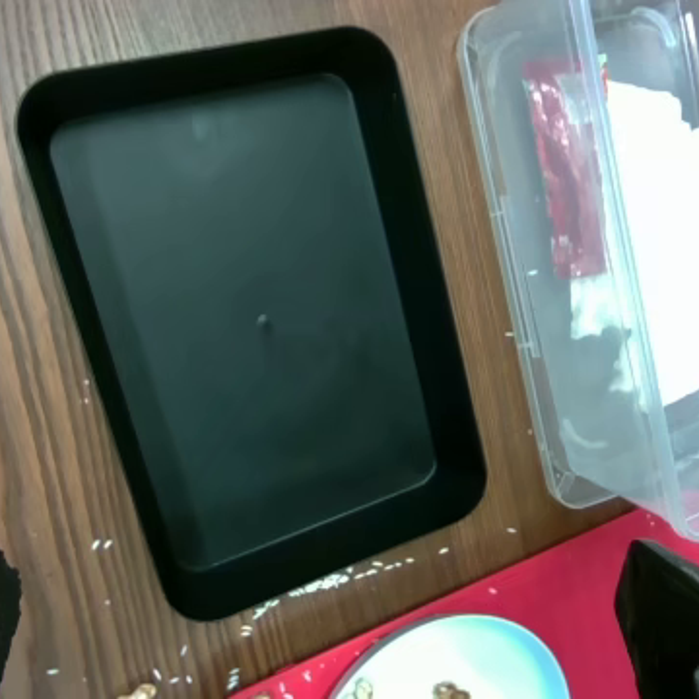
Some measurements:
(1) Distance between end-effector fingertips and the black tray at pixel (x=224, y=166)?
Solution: 28.2 cm
